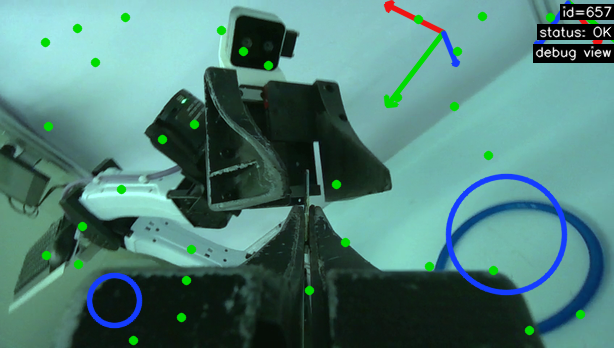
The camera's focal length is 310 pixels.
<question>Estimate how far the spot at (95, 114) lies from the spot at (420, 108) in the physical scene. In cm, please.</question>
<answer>74.3cm</answer>
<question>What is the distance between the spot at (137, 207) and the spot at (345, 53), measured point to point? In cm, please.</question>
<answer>50.5cm</answer>
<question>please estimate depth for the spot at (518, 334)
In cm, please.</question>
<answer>3.1cm</answer>
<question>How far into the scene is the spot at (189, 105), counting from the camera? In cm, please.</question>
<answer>29.5cm</answer>
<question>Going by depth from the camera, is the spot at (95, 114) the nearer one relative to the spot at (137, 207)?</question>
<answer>no</answer>
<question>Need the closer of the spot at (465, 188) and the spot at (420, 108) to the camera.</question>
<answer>the spot at (465, 188)</answer>
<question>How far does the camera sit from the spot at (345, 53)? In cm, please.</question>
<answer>67.0cm</answer>
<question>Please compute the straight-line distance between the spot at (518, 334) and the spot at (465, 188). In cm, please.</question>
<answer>55.5cm</answer>
